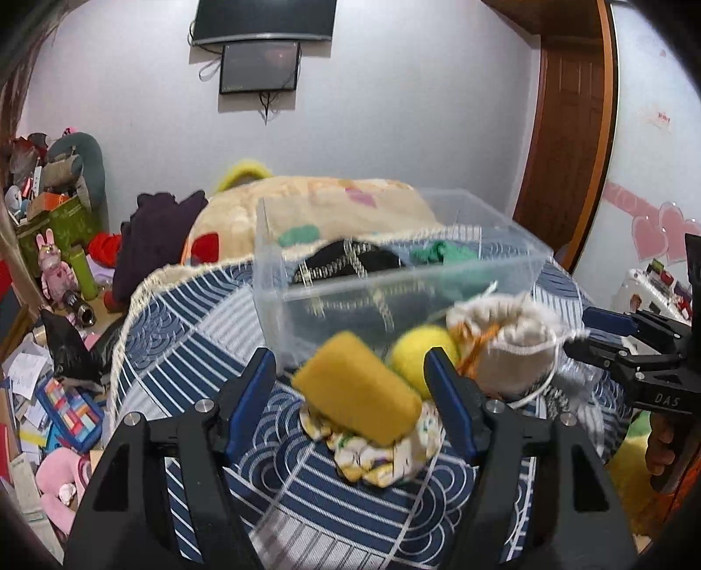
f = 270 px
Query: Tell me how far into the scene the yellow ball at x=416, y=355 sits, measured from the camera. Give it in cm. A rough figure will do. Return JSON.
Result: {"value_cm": 15}
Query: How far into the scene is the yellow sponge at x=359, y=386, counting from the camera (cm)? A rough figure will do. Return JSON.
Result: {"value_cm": 13}
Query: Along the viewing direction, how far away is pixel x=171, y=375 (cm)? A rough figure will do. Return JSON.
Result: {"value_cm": 17}
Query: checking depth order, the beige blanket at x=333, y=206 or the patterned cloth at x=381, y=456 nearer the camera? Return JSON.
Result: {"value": "patterned cloth"}
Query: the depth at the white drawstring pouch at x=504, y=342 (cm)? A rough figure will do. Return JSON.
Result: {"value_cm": 13}
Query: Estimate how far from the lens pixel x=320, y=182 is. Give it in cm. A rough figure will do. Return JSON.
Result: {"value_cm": 78}
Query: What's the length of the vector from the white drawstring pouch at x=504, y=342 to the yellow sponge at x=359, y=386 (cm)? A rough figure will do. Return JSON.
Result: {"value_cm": 9}
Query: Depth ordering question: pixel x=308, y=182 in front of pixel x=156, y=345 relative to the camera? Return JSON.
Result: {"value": false}
